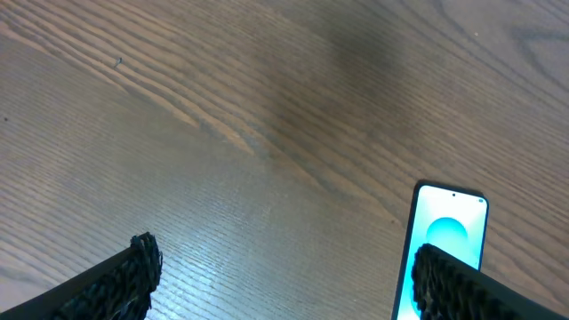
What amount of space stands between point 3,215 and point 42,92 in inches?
4.60

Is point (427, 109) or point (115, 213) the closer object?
point (115, 213)

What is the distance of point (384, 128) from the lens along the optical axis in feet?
0.971

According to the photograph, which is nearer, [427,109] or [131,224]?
[131,224]

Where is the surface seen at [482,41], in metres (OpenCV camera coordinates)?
(0.216, -0.131, 0.315)

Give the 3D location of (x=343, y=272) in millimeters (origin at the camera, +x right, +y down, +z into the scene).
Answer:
(55, 108, 278)

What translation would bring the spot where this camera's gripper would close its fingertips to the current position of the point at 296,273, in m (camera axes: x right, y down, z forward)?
(0.010, 0.074, 0.179)

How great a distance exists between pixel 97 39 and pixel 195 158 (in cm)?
15.2

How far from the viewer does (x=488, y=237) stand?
0.293 metres

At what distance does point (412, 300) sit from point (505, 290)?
243 mm

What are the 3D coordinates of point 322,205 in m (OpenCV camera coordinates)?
(0.035, 0.044, 0.282)

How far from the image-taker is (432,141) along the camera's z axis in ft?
0.980

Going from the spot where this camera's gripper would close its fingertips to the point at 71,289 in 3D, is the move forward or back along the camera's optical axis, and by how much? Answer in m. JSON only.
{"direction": "back", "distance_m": 0.030}

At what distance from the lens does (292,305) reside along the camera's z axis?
0.889ft

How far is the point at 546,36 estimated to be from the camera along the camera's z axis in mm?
322

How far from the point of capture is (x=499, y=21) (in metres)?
0.319

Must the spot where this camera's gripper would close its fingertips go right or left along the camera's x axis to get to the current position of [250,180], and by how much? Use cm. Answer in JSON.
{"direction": "left", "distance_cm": 3.4}

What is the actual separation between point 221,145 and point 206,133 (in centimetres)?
1.8

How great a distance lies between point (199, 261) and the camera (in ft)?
0.879

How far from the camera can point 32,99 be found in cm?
27.0

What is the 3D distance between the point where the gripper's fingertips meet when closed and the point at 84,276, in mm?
55

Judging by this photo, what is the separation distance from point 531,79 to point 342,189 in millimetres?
247

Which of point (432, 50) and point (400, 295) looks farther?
point (432, 50)

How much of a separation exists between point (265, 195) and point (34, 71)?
25.0 centimetres

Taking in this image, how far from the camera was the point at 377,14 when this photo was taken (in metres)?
0.308
